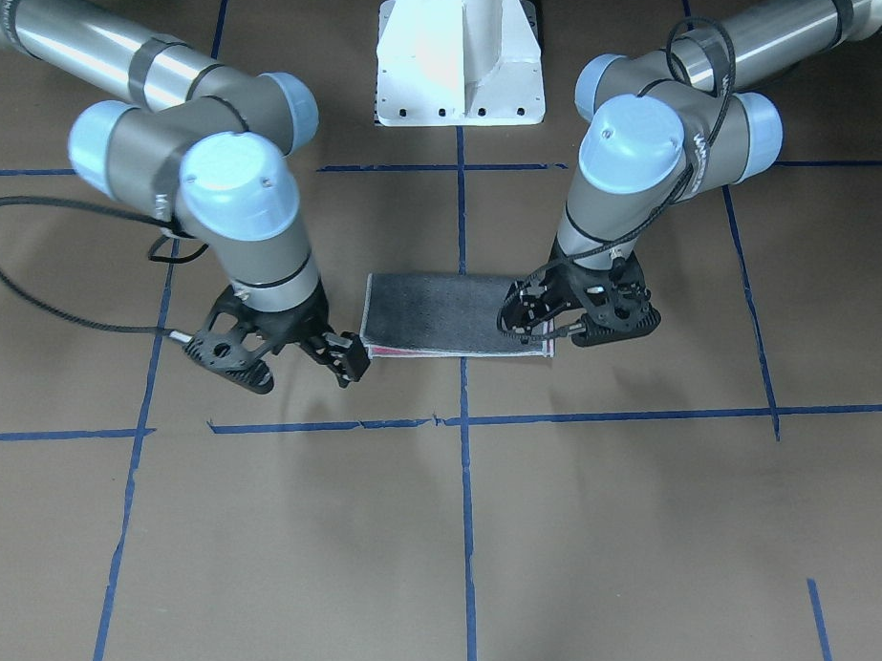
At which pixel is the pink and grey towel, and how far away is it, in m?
(405, 314), 0.883 m
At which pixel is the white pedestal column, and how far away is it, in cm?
(443, 59), 100.6 cm
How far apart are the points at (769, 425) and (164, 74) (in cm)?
78.3
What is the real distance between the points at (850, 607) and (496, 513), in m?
0.420
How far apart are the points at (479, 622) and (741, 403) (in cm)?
42.5
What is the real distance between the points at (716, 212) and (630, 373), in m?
0.297
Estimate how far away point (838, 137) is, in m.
1.058
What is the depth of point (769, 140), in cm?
58.3
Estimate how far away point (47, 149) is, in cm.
97.6
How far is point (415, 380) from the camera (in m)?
0.852
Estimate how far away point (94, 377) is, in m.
0.836
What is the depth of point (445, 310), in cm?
88.5
